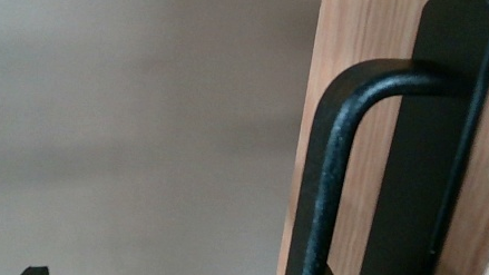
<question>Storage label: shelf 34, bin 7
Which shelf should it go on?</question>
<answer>shelf 34</answer>
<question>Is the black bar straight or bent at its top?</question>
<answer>bent</answer>
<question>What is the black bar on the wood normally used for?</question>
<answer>pulling or pushing something open</answer>
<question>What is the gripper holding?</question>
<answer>nothing that can be seen</answer>
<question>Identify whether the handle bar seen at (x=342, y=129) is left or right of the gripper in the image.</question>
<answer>Right.</answer>
